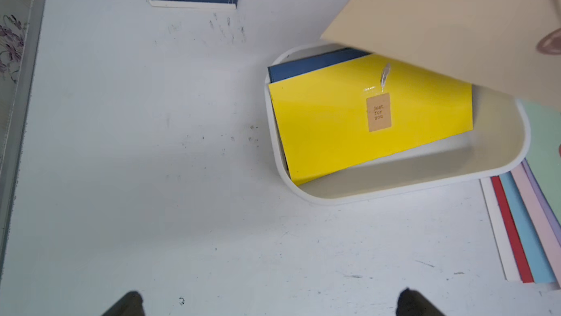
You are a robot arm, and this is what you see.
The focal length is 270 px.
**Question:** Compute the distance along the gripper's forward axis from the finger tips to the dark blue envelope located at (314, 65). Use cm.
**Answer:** That'd be 21.3 centimeters.

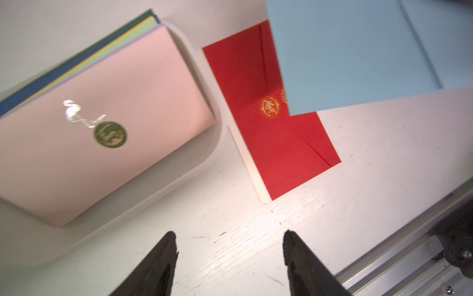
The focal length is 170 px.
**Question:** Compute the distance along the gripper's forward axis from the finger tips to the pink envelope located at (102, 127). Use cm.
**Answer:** That'd be 9.4 centimeters.

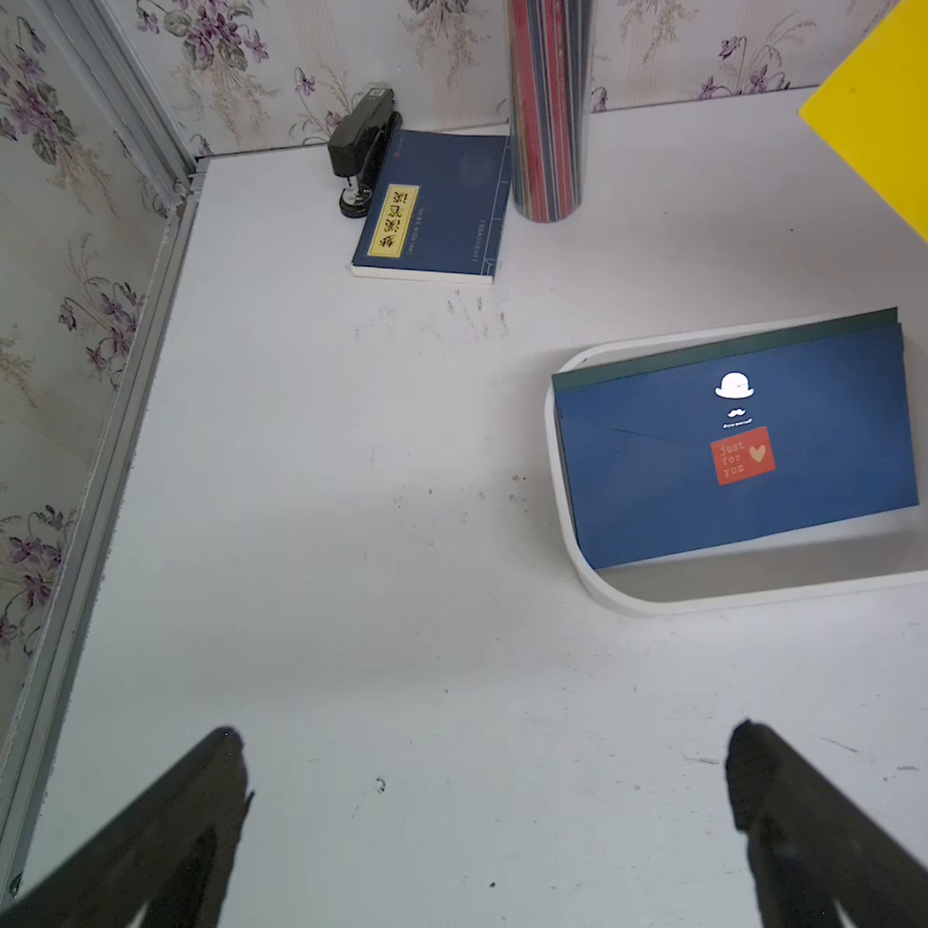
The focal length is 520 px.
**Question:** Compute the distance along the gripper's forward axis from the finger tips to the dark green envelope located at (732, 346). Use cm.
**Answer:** That'd be 23.6 centimeters.

